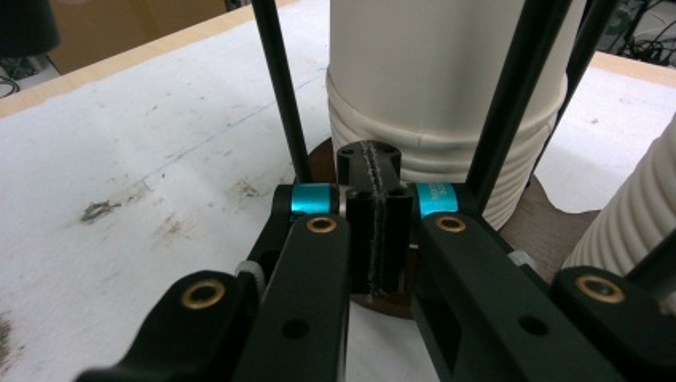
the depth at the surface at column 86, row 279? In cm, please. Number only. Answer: 14.1
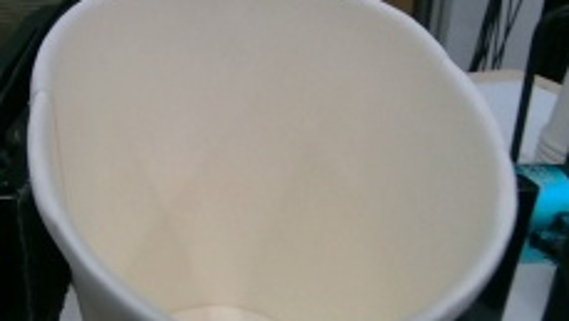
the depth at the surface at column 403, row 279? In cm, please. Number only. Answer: 9.4
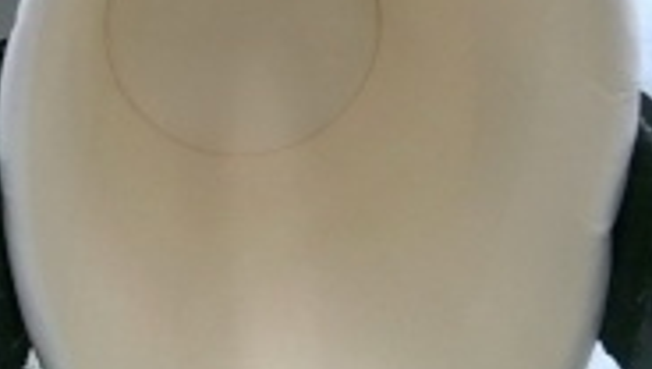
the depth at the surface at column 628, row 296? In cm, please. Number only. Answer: 9.5
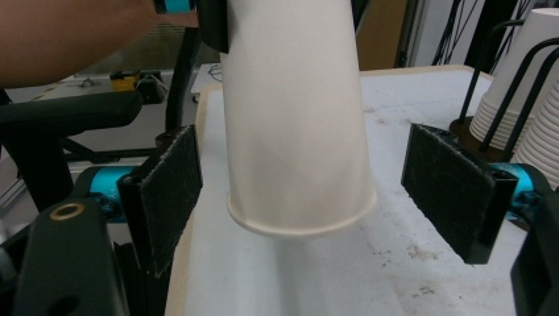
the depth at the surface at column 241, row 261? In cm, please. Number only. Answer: 21.6
